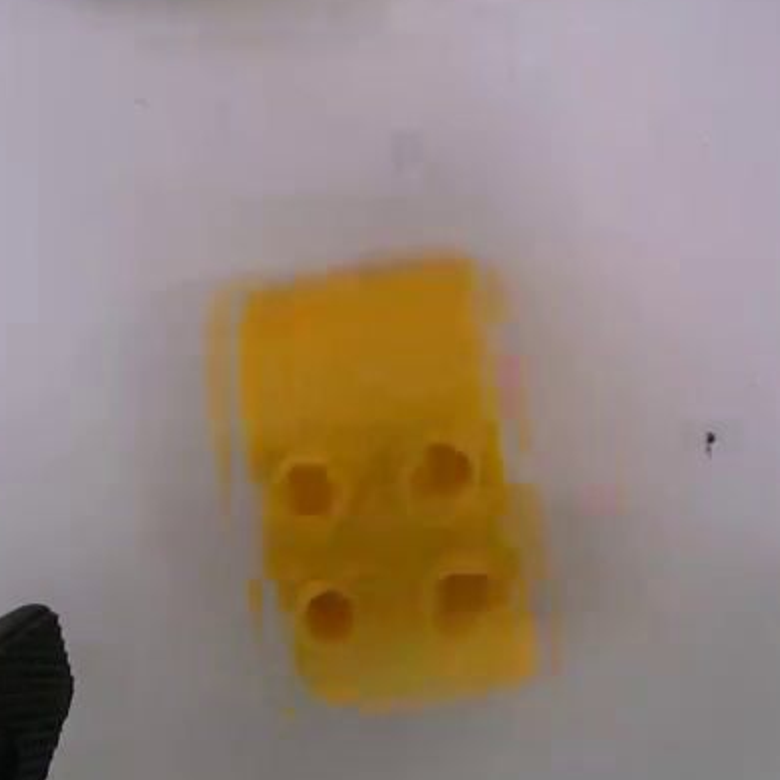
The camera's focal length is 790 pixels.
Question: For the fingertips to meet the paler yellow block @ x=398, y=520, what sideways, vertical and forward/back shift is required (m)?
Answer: Left 0.006 m, up 0.013 m, forward 0.008 m.

